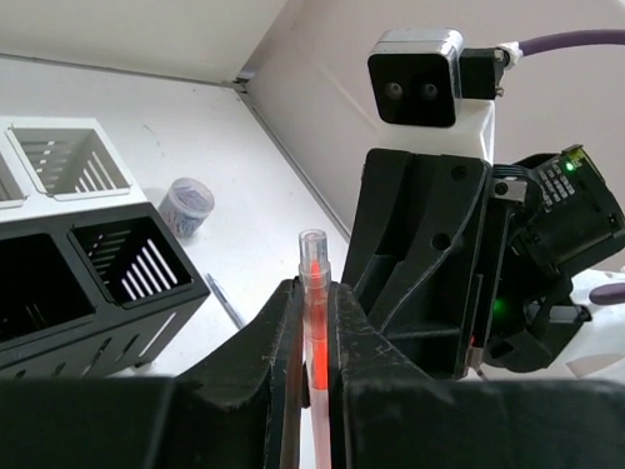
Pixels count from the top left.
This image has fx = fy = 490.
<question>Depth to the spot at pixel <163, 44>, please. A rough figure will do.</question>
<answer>81 centimetres</answer>
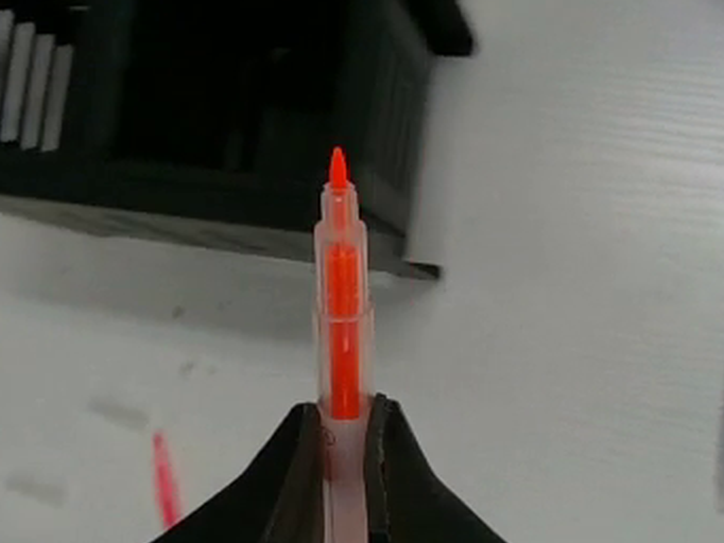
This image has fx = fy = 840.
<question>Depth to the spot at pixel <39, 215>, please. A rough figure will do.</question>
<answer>34 centimetres</answer>
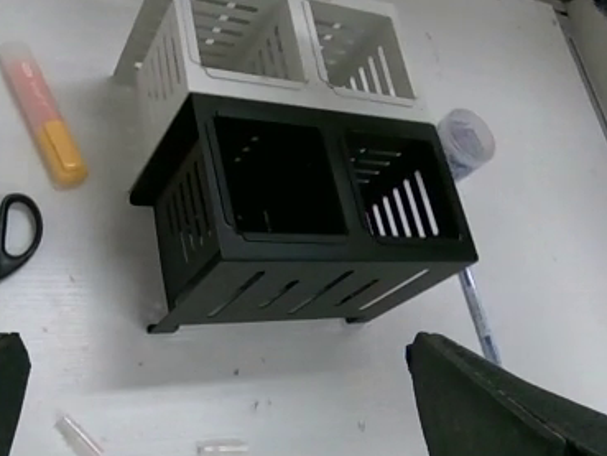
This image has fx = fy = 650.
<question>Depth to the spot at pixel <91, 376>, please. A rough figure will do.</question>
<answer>40 centimetres</answer>
